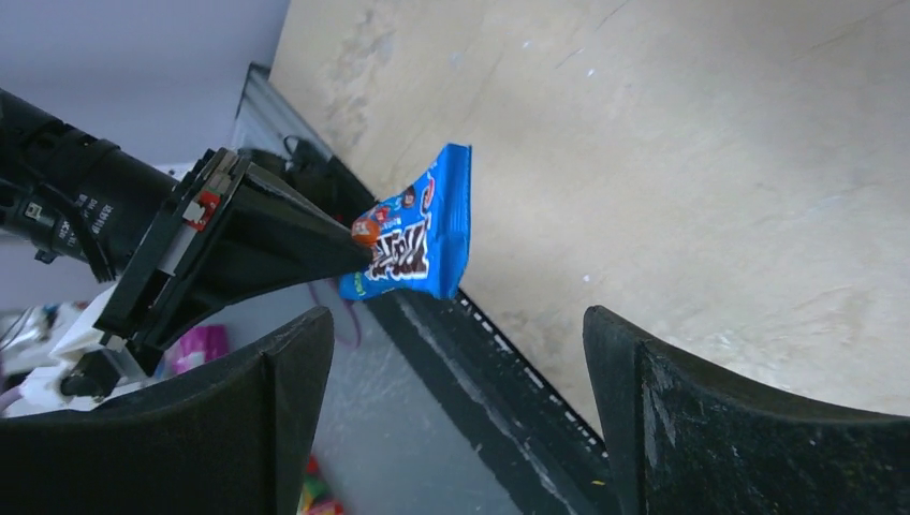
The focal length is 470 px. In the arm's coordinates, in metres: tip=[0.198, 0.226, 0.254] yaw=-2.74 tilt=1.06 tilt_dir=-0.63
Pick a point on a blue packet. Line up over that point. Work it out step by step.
Blue packet: pixel (415, 225)
Going straight down, the gripper lands at: (694, 271)
Error right in the image ~ -0.057 m
Error up in the image ~ 0.030 m
Image right, in the arm's axes = (cos(yaw), sin(yaw)) = (cos(-2.74), sin(-2.74)) = (-0.920, -0.391)
Image up, in the arm's axes = (-sin(yaw), cos(yaw)) = (0.391, -0.920)
Move = error right * image right + error up * image up = -0.057 * (-0.920, -0.391) + 0.030 * (0.391, -0.920) = (0.064, -0.005) m
Target = tip + move = (0.198, 0.226) + (0.064, -0.005) = (0.262, 0.221) m
Distance to move = sqrt(0.064**2 + (-0.005)**2) = 0.064 m
Lined up already (within 0.02 m)? 0.064 >= 0.02, so no
